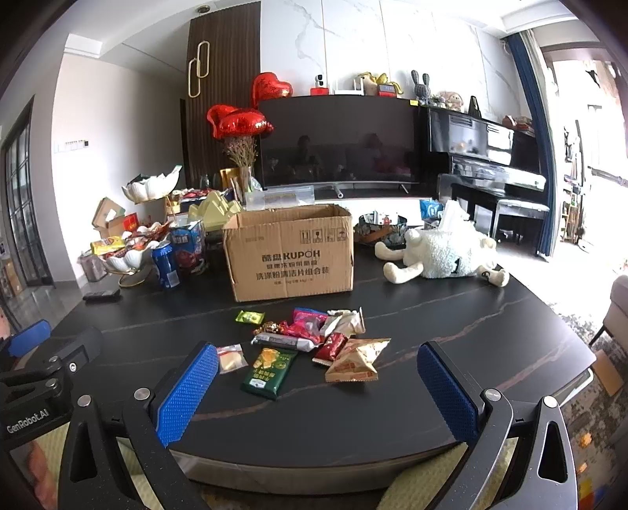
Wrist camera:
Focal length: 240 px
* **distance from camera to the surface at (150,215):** 8.0 feet
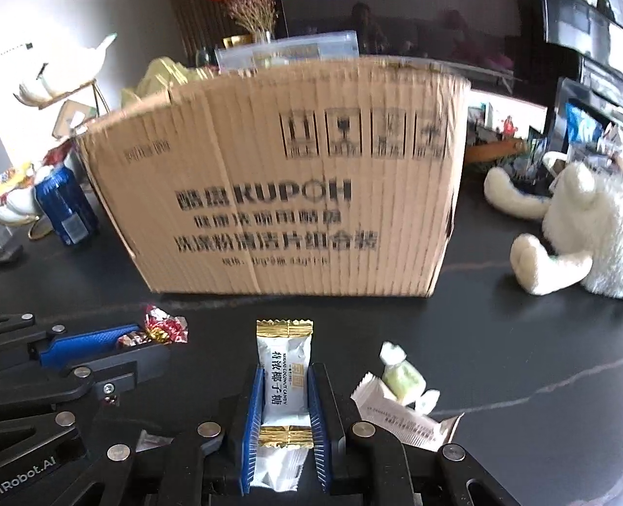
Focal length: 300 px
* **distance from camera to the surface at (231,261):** 0.7 feet
